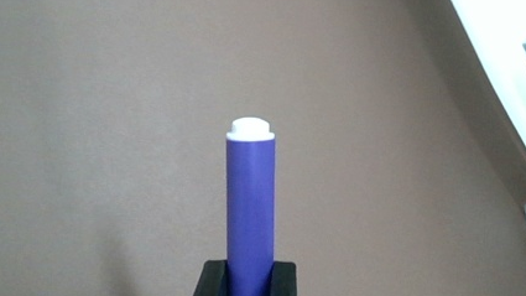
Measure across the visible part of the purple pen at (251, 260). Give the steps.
Actual size: about 1.4 cm
Edge pixels: (228, 260), (272, 260)
Size in the image = 272 - 228 = 44 px
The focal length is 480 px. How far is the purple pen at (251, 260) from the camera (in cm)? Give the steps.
Depth = focal length * actual size / size in the image = 480 * 1.4 / 44 = 15.3 cm
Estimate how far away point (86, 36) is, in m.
0.357
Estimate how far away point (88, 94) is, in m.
0.345
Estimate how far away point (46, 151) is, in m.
0.323
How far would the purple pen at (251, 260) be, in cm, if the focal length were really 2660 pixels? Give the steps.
Depth = focal length * actual size / size in the image = 2660 * 1.4 / 44 = 84.6 cm
